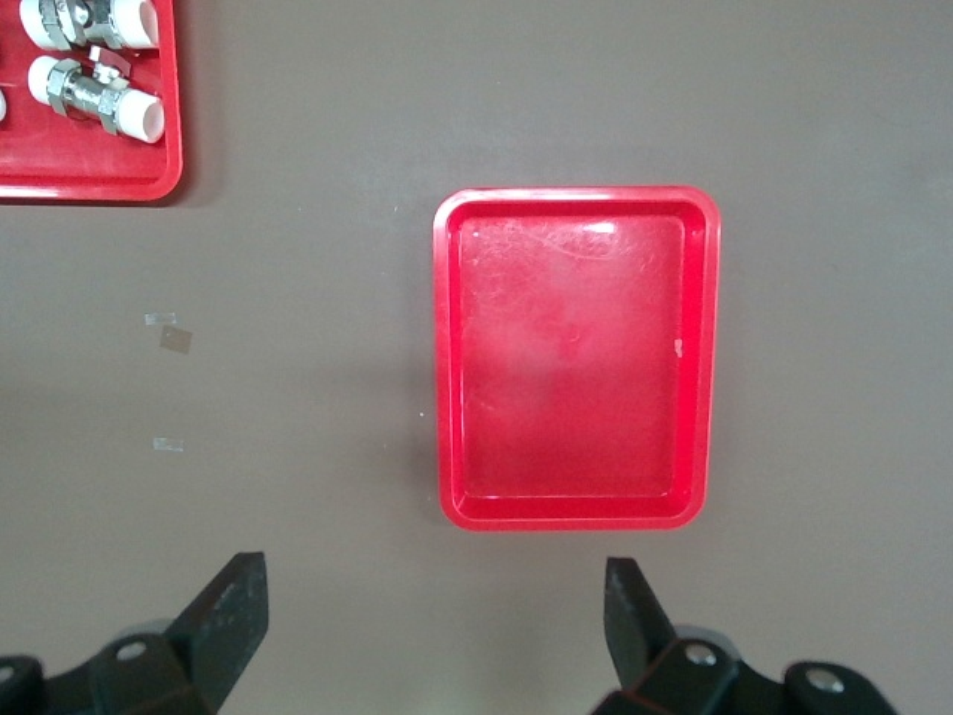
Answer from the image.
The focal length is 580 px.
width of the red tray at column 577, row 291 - 26.3 centimeters
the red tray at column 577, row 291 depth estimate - 56.4 centimeters
